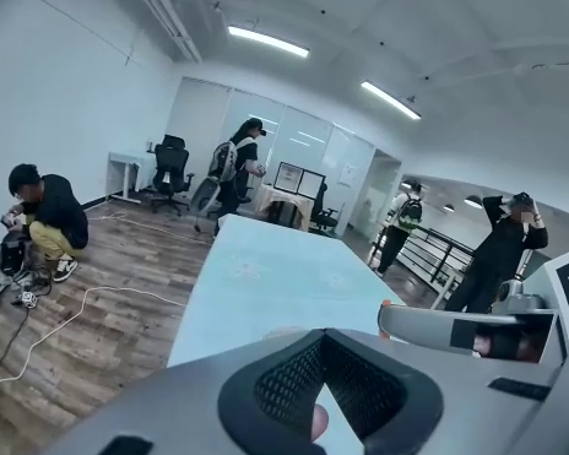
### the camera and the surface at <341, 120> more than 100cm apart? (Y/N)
Y.

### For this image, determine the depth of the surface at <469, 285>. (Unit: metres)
1.199m.

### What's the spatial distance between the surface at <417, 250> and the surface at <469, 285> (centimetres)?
246.7cm.

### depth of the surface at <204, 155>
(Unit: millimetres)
3346mm.

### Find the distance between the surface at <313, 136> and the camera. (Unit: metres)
3.576m.

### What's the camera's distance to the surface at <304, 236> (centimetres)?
112.8cm.

